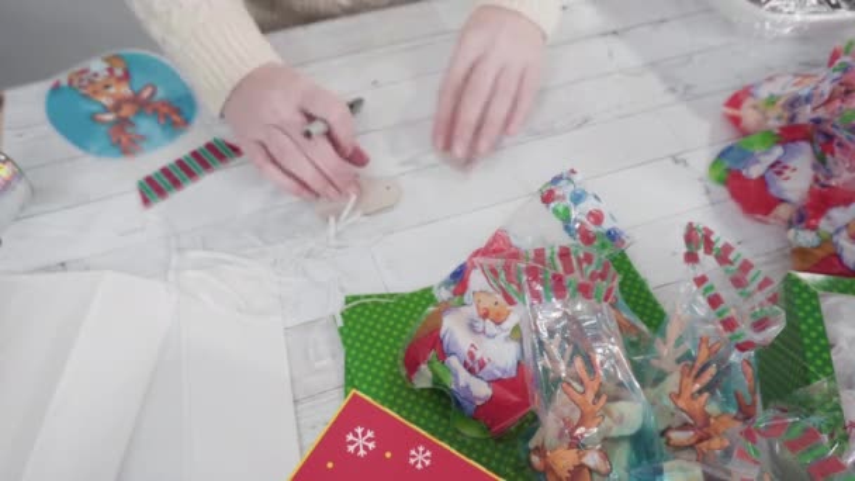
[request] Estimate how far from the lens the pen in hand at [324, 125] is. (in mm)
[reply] 890 mm.
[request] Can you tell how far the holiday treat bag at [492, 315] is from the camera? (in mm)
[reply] 747 mm.
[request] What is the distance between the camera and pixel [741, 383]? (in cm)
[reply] 71.7 cm.
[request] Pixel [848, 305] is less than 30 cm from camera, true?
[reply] No.
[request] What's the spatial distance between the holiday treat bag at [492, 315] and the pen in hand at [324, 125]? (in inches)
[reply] 10.8 in.
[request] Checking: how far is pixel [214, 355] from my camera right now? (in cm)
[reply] 82.1 cm.
